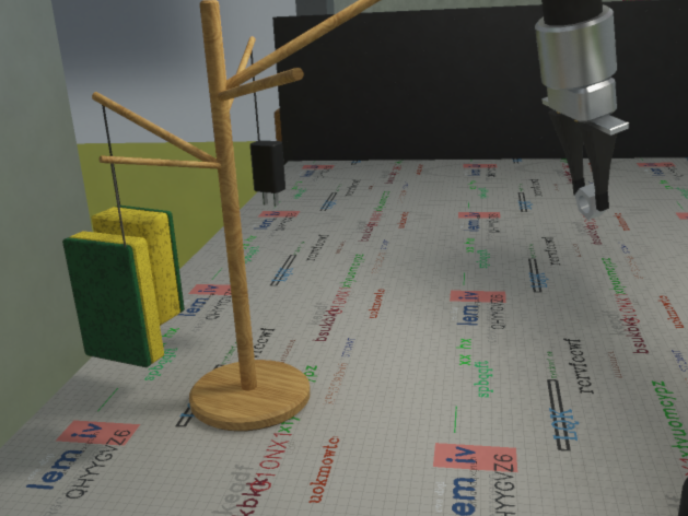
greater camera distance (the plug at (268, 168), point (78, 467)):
plug at (268, 168)
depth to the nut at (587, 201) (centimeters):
82
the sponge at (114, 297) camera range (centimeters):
60
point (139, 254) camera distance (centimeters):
59
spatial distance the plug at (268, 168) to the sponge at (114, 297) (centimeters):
20
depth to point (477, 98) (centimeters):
154
